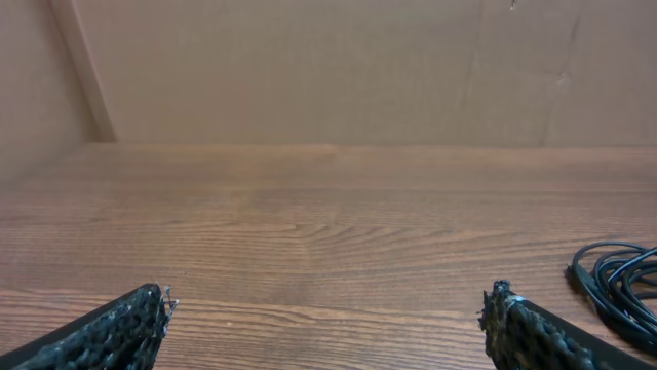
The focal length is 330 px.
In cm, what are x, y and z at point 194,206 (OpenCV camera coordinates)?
(-18.5, 2.8, 45.5)

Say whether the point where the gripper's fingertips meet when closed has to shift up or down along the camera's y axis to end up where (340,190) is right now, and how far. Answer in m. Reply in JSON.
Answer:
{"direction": "up", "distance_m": 0.026}

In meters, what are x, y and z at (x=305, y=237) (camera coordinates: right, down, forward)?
(-0.028, 0.061, 0.389)

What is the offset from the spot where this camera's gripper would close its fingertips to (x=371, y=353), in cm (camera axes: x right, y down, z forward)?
(3.4, 9.8, 16.6)

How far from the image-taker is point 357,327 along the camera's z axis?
282 millimetres

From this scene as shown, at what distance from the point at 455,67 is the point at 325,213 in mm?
328

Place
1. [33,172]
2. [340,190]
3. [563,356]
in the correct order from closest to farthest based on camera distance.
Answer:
[563,356]
[340,190]
[33,172]

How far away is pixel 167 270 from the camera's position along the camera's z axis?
34.9 cm

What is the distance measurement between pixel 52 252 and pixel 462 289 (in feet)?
1.479

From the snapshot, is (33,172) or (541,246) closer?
(541,246)

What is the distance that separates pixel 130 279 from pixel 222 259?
0.092 metres

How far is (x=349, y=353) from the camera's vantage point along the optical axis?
0.262 meters

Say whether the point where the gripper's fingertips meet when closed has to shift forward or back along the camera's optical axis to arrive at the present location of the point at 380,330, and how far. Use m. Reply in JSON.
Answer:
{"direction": "forward", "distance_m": 0.184}

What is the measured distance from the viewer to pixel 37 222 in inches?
17.12

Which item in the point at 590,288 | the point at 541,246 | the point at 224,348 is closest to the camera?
the point at 224,348

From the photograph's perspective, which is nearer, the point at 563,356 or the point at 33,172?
the point at 563,356

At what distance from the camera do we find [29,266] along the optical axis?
0.362 meters

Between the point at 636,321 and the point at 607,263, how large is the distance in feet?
0.215

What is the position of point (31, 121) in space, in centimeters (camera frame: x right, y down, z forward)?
(-50.9, -10.9, 56.3)

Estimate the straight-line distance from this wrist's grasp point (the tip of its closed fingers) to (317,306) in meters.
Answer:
0.221

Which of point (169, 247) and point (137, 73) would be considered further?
point (137, 73)

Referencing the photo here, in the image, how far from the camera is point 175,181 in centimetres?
52.0

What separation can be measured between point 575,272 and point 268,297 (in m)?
0.288

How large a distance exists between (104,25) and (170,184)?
0.313 metres

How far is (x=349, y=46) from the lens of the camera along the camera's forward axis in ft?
1.773

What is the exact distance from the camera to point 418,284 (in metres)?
0.321

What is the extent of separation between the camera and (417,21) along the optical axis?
0.512m
